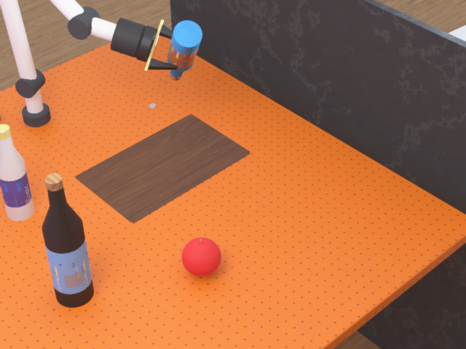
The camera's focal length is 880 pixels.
The actual distance between point <113, 164> and point <342, 275> is close to 0.62 meters.
The 3D distance between point <118, 51> and the bottle at <183, 47> comes to 0.17 meters.
The segment joining point <404, 27> and point <183, 249> has a length of 0.70 meters.
Looking through the camera, the bottle at <183, 47> is about 1.81 meters away.
The distance from the camera to point <36, 101> comes out to 2.15 meters.
Measured from the camera, point <113, 164> is 2.07 meters away.
The distance between the lens and point <84, 281> is 1.70 meters.
The z-distance from the camera to point <183, 249> is 1.77 meters.
